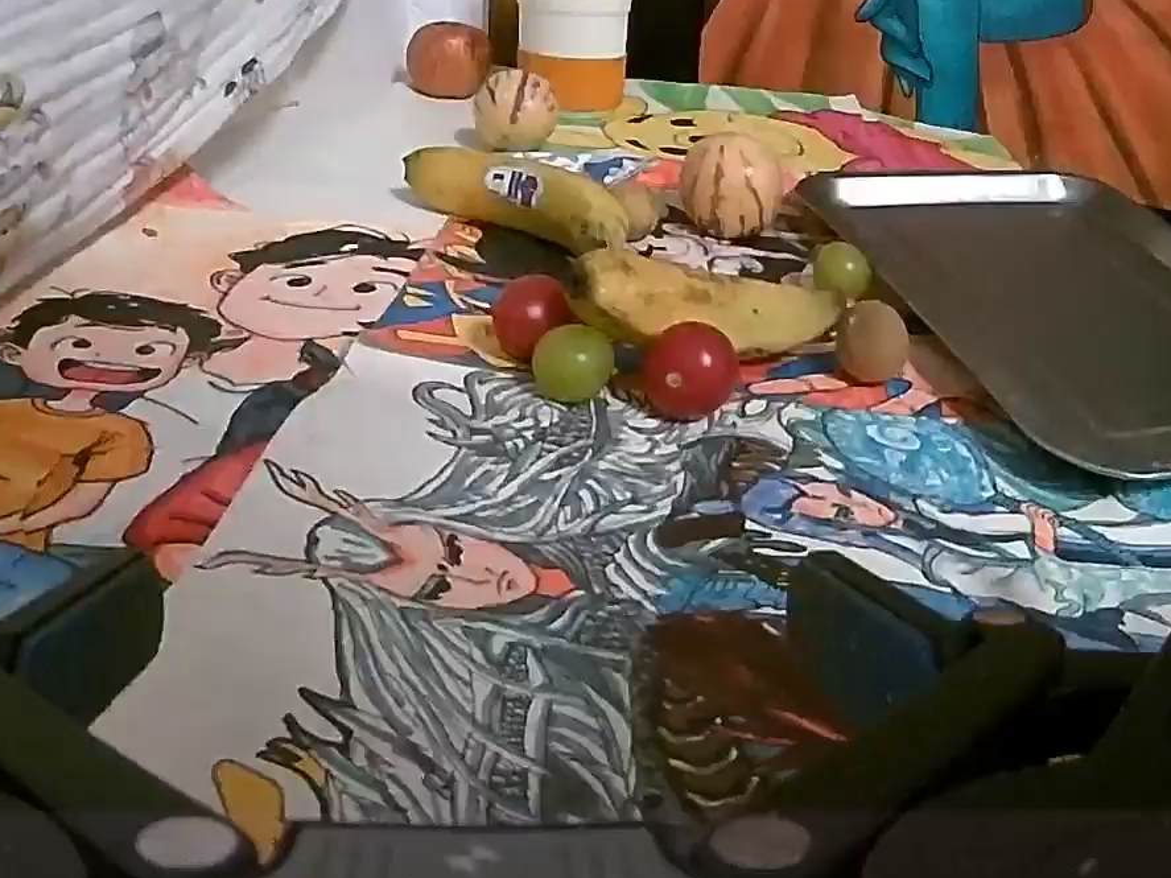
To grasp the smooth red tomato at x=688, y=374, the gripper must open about 3.0cm.
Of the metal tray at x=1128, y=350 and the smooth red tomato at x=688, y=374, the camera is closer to the smooth red tomato.
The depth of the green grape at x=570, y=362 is 30.2cm.
